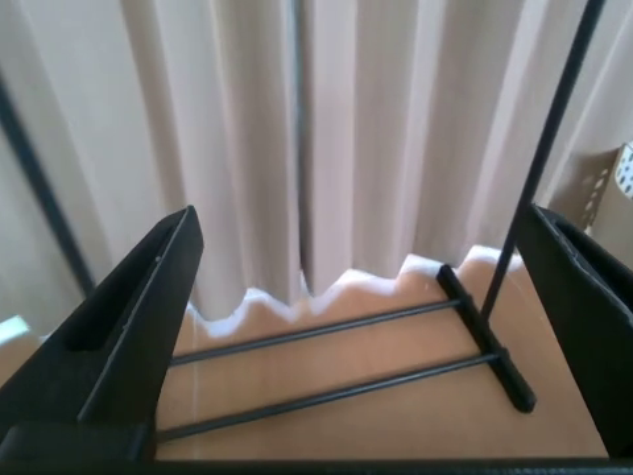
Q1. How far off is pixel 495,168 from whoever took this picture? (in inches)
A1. 40.6 inches

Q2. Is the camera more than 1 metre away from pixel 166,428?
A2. no

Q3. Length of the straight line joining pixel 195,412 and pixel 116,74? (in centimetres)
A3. 65.1 centimetres

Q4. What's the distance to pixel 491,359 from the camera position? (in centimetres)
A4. 94.2 centimetres

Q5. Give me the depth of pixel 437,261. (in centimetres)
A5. 116.5 centimetres

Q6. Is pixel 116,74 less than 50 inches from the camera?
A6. yes

